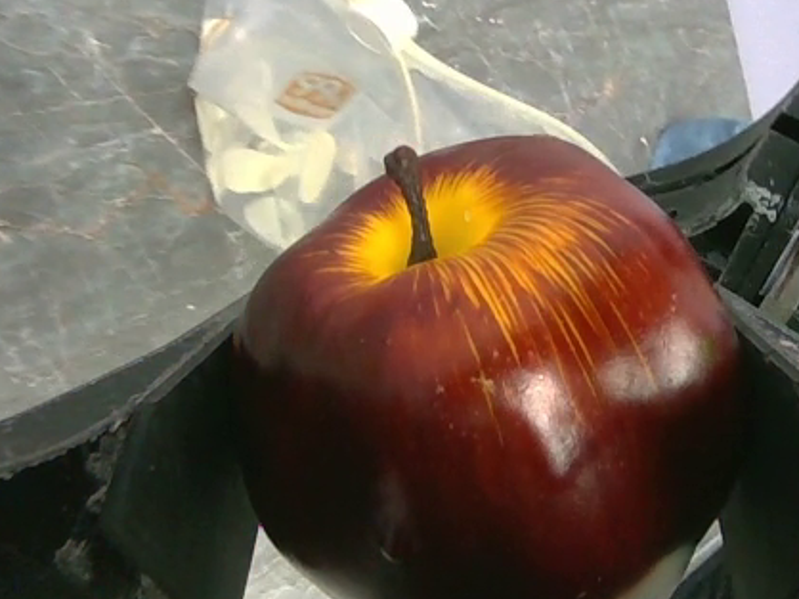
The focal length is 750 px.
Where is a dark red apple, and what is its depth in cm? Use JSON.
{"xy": [494, 423], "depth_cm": 7.9}
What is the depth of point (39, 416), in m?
0.085
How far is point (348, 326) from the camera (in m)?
0.087
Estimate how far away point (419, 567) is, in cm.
8.1
